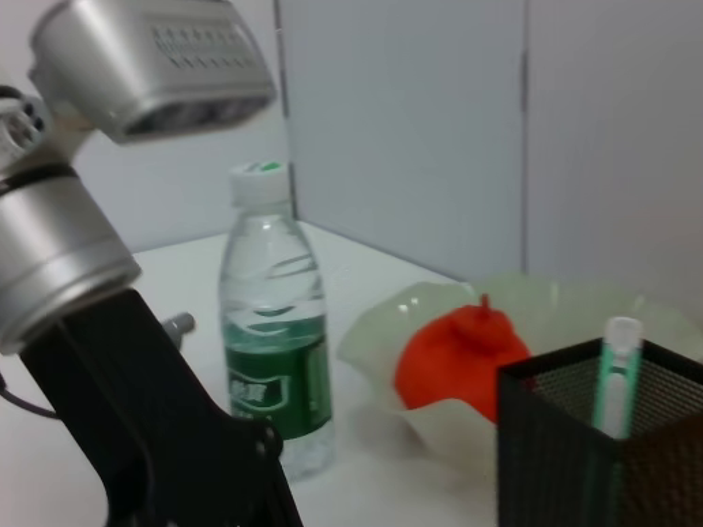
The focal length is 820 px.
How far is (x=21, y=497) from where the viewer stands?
1.586 ft

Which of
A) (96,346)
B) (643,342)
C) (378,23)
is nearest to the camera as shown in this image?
(96,346)

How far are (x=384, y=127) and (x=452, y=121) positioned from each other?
10.9 cm

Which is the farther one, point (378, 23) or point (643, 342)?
point (378, 23)

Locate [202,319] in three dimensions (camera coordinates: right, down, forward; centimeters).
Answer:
(-13.1, 4.9, 72.6)

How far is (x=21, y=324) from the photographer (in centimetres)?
27.8

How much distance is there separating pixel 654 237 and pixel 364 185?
0.37 m

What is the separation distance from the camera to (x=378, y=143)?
33.15 inches

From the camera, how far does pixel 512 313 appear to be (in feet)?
1.97

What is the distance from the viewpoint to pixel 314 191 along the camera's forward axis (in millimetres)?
979

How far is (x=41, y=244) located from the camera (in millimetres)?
283

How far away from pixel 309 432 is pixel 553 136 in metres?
0.31

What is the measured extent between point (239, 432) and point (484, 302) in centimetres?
23.3

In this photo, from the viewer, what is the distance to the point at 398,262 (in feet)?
2.76

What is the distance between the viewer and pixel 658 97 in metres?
0.55

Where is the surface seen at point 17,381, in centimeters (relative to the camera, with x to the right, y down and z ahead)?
(-25.1, 8.9, 62.9)

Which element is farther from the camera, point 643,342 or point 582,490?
point 643,342
